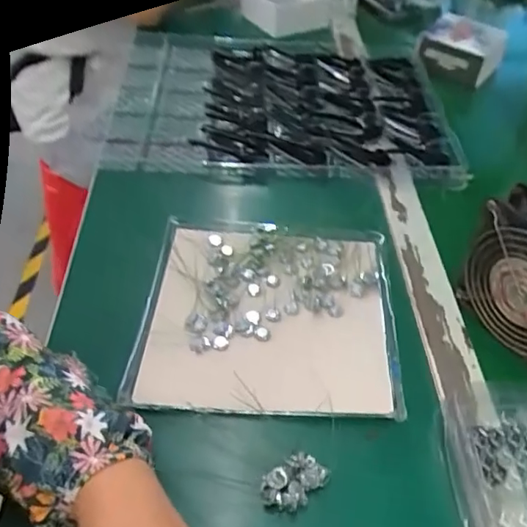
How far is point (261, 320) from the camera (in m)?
0.45
